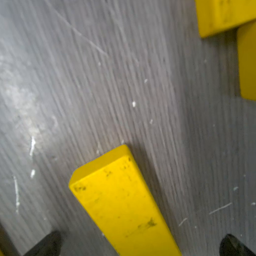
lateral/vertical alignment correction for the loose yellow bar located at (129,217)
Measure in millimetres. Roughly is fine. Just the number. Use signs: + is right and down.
(-9, -27)

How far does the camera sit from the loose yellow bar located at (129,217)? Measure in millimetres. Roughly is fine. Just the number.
76

